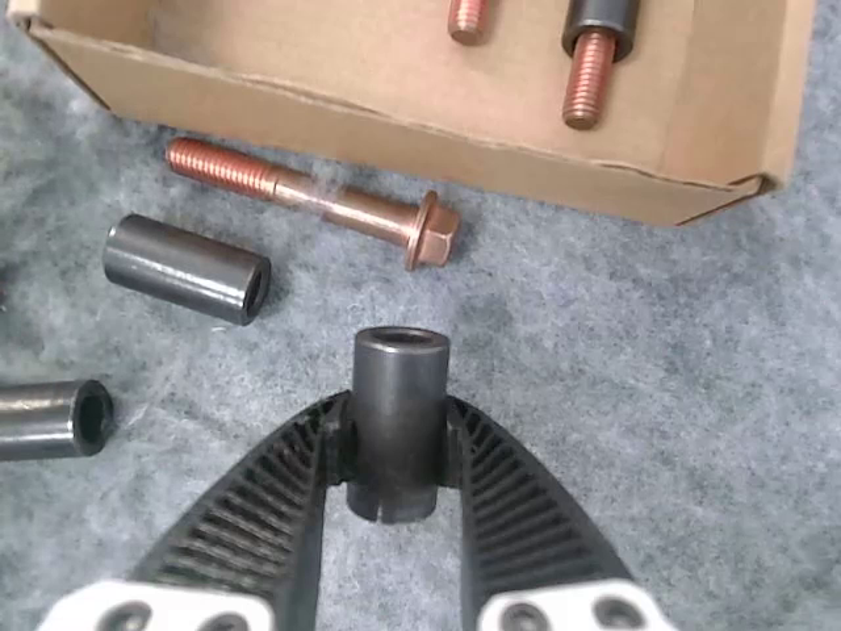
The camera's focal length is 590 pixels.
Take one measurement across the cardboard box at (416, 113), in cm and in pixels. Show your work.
Physical size: about 15.8 cm
Endpoints: (113, 113), (799, 113)
Size in the image = 799 - 113 = 686 px
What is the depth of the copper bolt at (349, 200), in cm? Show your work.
Physical size: about 6.5 cm
Endpoints: (218, 145), (452, 244)
Size in the image = sqrt((452 - 218)^2 + (244 - 145)^2) = 254 px
Distance = focal length * physical size / size in the image = 590 * 6.5 / 254 = 15.1 cm
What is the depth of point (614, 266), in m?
0.158
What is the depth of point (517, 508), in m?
0.096
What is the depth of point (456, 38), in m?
0.162
